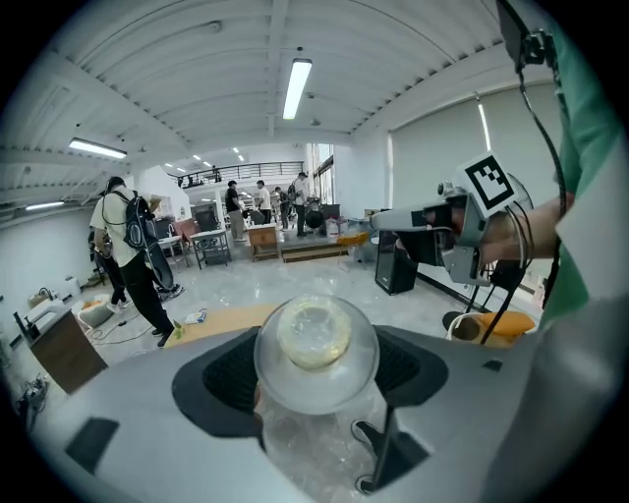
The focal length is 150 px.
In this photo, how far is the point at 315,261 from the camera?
322.3 cm

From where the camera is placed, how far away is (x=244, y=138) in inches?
108.34

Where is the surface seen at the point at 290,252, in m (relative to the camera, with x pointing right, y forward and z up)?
(-0.560, 3.523, -0.033)

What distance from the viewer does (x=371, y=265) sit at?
284.8 cm

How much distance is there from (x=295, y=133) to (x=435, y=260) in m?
4.084

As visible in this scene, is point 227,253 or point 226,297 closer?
point 226,297

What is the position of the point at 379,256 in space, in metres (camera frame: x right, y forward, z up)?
(0.957, 2.047, -0.077)

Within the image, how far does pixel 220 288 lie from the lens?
2244mm

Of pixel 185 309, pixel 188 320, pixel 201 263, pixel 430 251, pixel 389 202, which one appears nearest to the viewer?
pixel 430 251

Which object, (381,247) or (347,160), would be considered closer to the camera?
(381,247)

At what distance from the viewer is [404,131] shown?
205.7cm

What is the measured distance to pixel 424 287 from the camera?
1.938m

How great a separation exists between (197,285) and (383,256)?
10.609ft

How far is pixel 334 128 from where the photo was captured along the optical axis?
119.88 inches

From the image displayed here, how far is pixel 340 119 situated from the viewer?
259.1cm

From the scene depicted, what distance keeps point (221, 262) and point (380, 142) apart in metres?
4.561

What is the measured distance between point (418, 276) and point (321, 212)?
2.983 metres

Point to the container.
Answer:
(316, 354)
